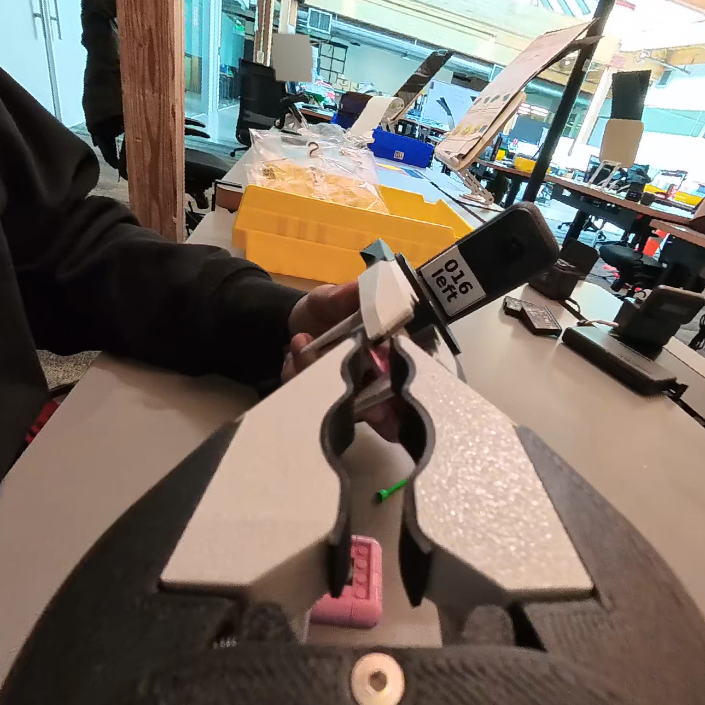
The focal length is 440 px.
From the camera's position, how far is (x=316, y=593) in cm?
7.1

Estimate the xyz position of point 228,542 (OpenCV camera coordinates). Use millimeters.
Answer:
(-19, 30, 69)

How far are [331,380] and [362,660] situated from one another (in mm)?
66

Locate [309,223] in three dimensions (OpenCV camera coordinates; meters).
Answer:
(-0.049, -0.150, 0.536)

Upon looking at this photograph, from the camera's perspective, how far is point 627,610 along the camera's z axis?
0.186 ft

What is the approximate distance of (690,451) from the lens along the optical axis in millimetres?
395

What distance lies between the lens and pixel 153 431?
0.956 feet

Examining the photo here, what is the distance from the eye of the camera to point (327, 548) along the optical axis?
6.8 cm

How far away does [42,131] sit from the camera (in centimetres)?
34.6

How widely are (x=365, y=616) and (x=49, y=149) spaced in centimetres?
38.5

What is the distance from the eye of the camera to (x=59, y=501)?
23.5 centimetres

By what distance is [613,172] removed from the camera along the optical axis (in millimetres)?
2673

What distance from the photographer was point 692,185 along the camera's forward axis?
4.803 meters

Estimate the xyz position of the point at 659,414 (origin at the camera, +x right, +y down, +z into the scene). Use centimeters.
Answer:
(32.8, 6.6, 44.6)

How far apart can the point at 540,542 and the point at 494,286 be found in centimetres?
23.1

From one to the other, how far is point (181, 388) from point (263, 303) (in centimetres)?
8.9
